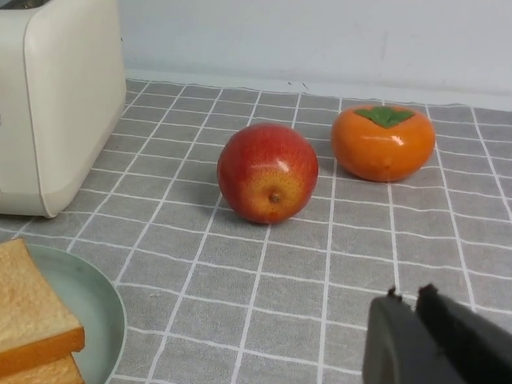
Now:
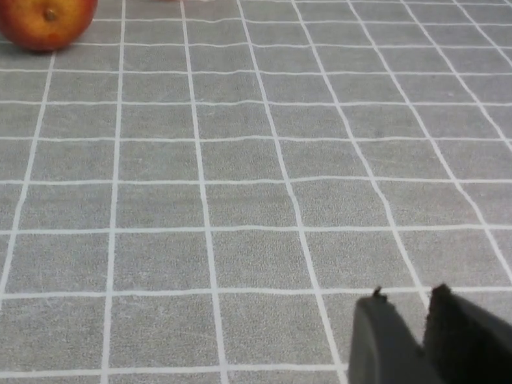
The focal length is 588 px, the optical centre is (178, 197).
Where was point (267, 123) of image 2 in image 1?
hidden
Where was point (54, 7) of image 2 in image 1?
[279, 192]
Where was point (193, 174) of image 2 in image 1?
hidden
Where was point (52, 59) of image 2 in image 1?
[268, 231]
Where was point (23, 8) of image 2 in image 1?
[254, 191]
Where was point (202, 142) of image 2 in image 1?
hidden
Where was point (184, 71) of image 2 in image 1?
[389, 259]
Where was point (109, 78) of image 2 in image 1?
[317, 257]
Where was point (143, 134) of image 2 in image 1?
[348, 320]
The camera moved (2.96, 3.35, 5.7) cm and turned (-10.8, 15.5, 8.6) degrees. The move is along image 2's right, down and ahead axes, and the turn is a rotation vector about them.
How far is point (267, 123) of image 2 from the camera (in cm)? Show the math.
Match in image 1: hidden, so can't triangulate
Estimated depth ≈ 37.0 cm
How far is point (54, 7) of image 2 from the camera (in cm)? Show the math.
Match in image 1: (279, 192)
Lens distortion: small
With the camera's turn undone = (279, 192) rotated by (10.8, -15.5, -8.6) degrees = (109, 77)
Shift in y = 77 − 7 = 70 px
Pixels from centre = 77 − 197 = -120 px
Depth = (focal length × move down − pixels from centre × move ahead) ÷ shift = (588 × 3.35 − (-120) × 5.7) ÷ 70 = (1969.8 − (-684)) ÷ 70 = 2653.8 ÷ 70 = 37.9 cm
